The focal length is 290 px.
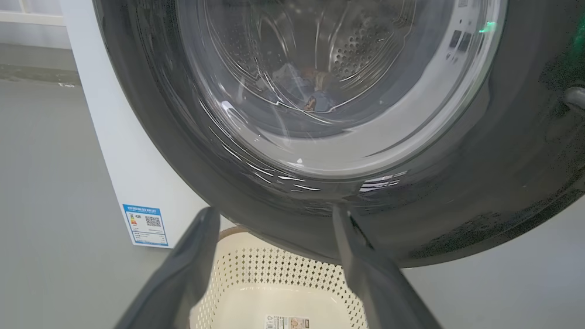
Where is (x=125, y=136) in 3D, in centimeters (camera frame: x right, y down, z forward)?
(-24.2, -4.0, 40.2)

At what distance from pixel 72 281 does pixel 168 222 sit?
0.675 feet

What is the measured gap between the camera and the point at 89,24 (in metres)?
0.308

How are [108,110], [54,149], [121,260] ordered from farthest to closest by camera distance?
[54,149]
[121,260]
[108,110]

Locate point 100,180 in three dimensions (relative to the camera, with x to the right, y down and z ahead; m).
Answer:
(-0.489, 0.040, 0.702)

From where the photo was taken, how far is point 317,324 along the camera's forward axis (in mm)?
498

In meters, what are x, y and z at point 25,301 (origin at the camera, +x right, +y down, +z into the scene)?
(-0.459, 0.236, 0.456)

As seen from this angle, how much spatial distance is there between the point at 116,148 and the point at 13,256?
1.167 ft

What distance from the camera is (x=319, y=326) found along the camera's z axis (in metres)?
0.495

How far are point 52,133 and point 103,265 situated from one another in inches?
21.04

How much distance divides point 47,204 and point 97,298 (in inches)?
11.91

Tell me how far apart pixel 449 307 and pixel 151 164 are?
1.984ft

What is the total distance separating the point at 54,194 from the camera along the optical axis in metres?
0.648

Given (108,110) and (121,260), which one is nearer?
(108,110)

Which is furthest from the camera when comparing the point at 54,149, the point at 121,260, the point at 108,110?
the point at 54,149

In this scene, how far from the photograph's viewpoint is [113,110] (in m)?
0.376

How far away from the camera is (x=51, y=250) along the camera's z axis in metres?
0.539

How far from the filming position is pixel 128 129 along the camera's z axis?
39.3 centimetres

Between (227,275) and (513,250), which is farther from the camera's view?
(513,250)

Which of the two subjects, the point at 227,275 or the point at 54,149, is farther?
the point at 54,149

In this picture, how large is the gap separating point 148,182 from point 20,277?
320 millimetres

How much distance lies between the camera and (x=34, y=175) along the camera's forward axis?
678 millimetres

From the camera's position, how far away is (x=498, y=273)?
2.080 ft
